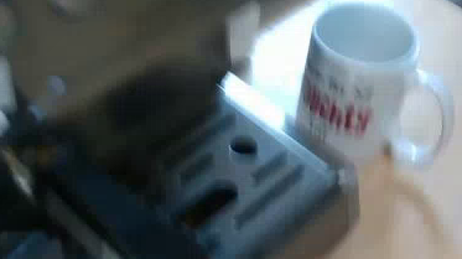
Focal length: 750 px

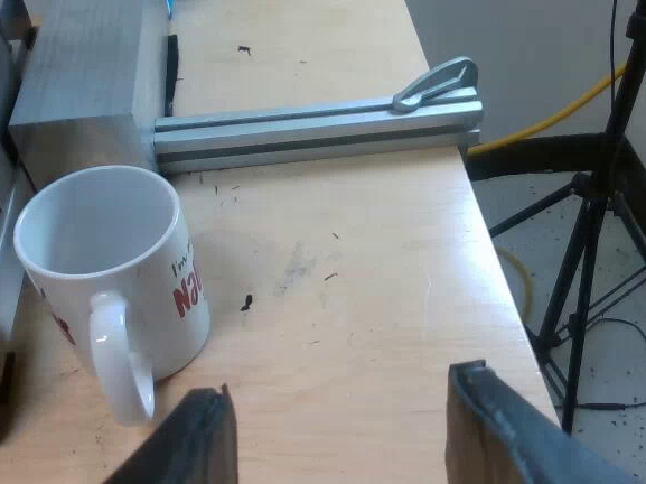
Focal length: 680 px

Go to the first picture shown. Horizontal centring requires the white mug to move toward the left.
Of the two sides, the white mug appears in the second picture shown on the left.
